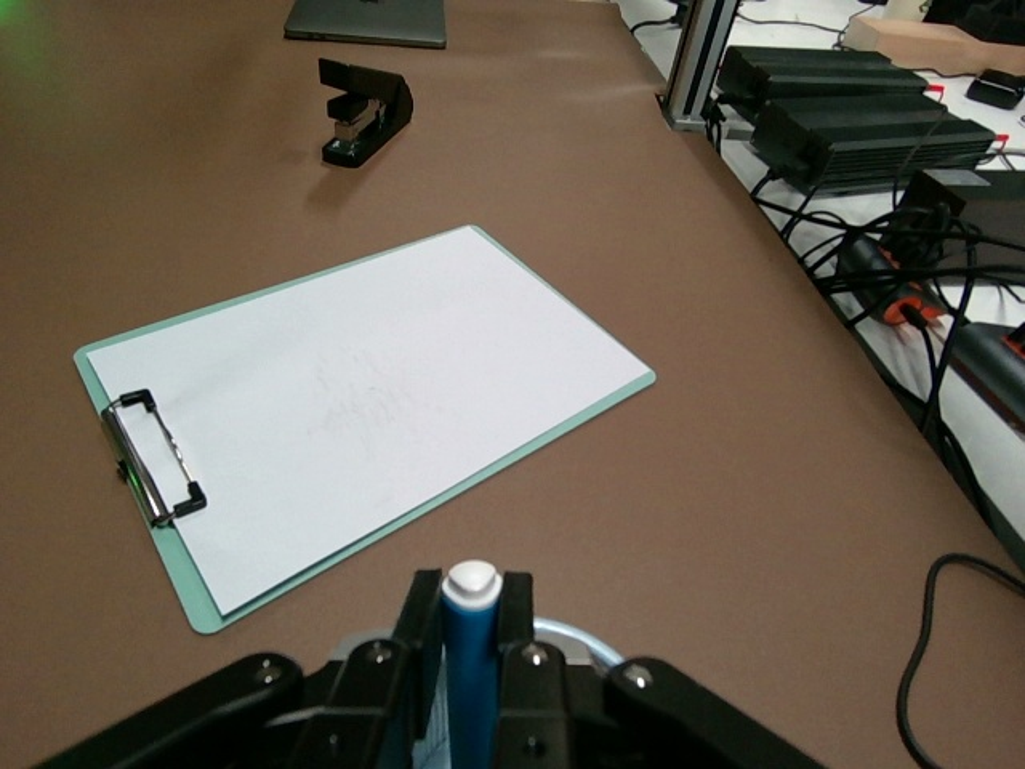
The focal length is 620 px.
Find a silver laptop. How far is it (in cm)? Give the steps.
Pixel: (386, 28)
Opposite edges: (285, 24), (444, 24)
Apparent span = 444 − 285 = 159 px
Real span ≈ 21.6 cm
Depth = focal length × real span ÷ apparent span = 620 × 21.6 ÷ 159 = 84.2 cm
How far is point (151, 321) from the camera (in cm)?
41.2
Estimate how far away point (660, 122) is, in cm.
75.0
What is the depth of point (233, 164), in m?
0.566
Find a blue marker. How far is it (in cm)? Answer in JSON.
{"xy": [471, 588], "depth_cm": 14.1}
